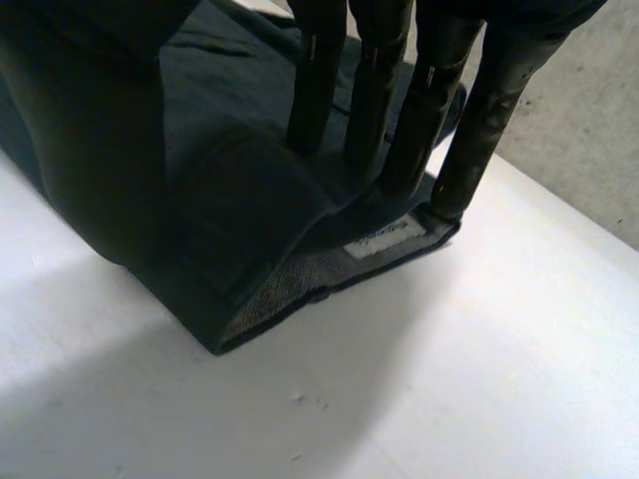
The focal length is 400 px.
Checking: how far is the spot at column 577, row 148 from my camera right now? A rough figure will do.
Roughly 20 in.
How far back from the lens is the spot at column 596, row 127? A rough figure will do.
Roughly 20 in.
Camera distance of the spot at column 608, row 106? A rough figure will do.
Roughly 19 in.
